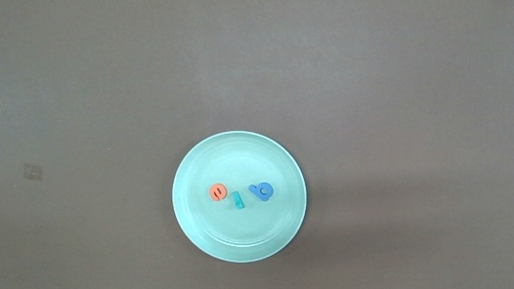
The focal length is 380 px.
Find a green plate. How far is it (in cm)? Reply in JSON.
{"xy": [226, 231], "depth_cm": 58.6}
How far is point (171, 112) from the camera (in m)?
0.56
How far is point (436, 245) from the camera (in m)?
0.58
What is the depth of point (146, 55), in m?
0.55
